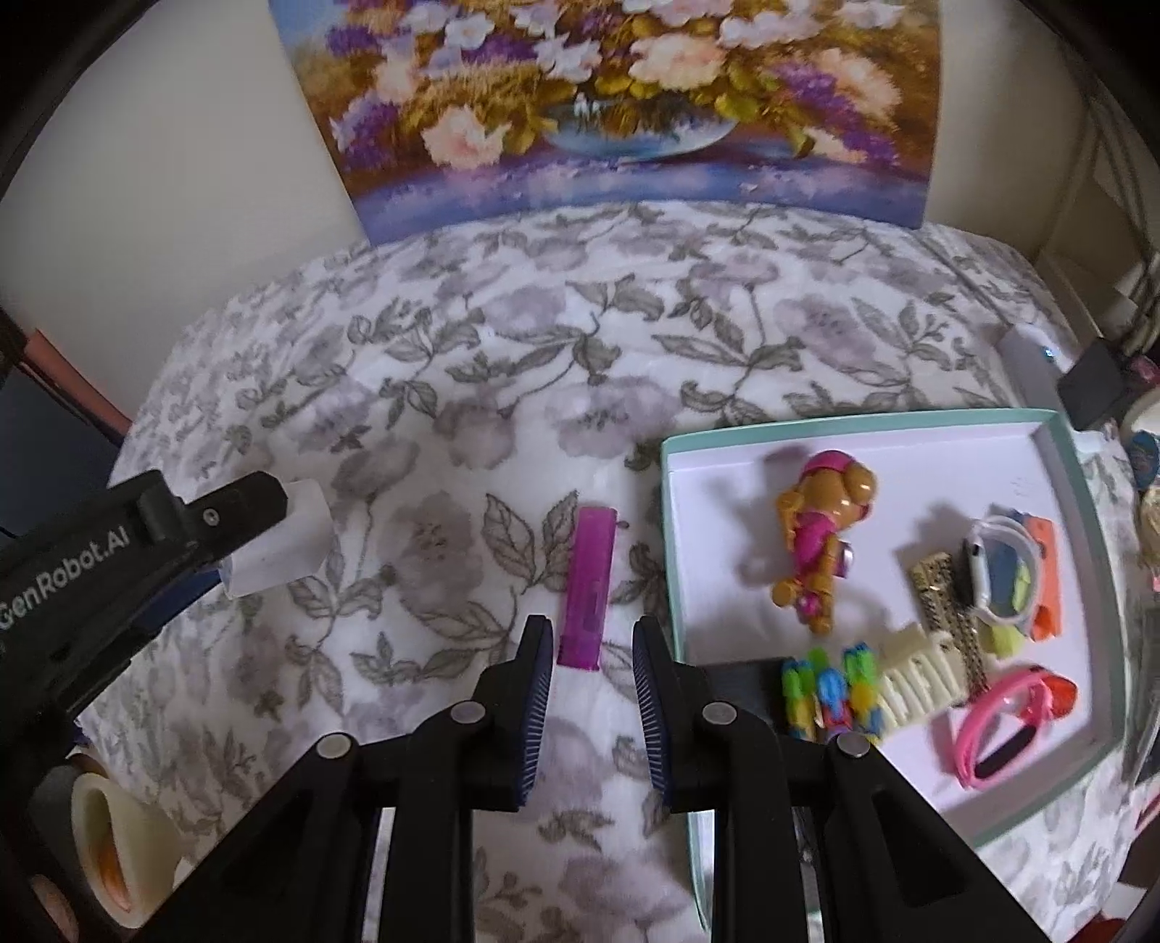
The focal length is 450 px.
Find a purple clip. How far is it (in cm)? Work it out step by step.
Location: (589, 571)
Endpoints: (577, 668), (598, 507)
Size in pixels = sqrt((598 - 577)^2 + (668 - 507)^2) = 162 px
Physical size ≈ 8.0 cm
Depth = focal length * physical size / size in pixels = 450 * 8.0 / 162 = 22.2 cm
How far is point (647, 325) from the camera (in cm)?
27.4
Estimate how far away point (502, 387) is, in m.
0.276
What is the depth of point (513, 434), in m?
0.261
